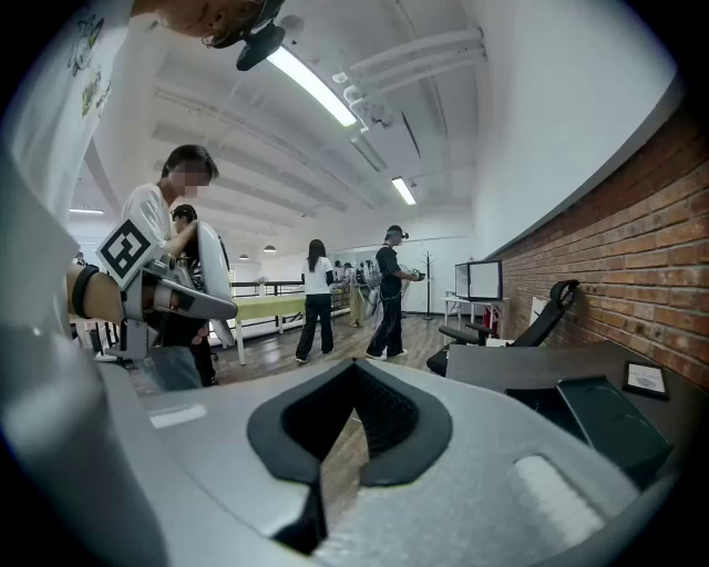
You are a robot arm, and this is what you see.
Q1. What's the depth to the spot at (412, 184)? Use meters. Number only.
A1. 2.82

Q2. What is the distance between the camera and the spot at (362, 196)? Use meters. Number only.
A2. 3.96

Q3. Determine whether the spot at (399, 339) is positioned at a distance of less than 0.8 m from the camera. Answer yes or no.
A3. no

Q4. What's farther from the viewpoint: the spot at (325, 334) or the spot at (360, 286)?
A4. spot at (360, 286)

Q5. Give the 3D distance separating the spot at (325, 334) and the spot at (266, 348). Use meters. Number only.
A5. 0.96

